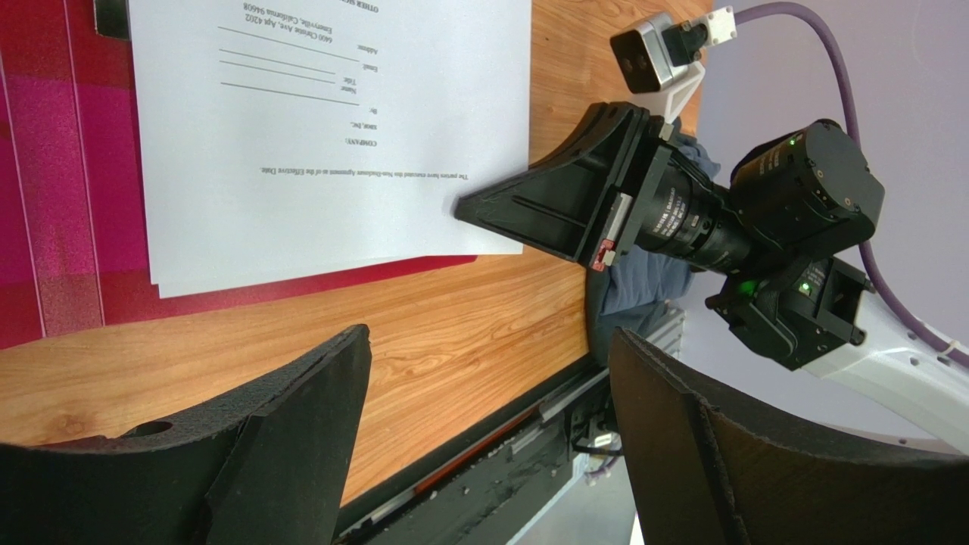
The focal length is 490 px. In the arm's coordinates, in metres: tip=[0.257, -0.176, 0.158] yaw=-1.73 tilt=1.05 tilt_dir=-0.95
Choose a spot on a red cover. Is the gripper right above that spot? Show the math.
Red cover: pixel (76, 284)
Where the gripper would land: (253, 272)
Error right in the picture: about -0.068 m
Error up in the picture: about 0.006 m, ignoring height (the point only appears below the landing spot because of the viewpoint)
Picture right, in the arm's axes = (cos(yaw), sin(yaw)) = (cos(-1.73), sin(-1.73)) = (-0.159, -0.987)
Picture up, in the arm's axes = (-sin(yaw), cos(yaw)) = (0.987, -0.159)
Move = error right * picture right + error up * picture up = -0.068 * (-0.159, -0.987) + 0.006 * (0.987, -0.159) = (0.017, 0.066) m
Target = tip + move = (0.257, -0.176) + (0.017, 0.066) = (0.274, -0.110) m
Length of the move = sqrt(0.017^2 + 0.066^2) = 0.068 m
Lined up (within 0.02 m)? 0.068 >= 0.02, so no
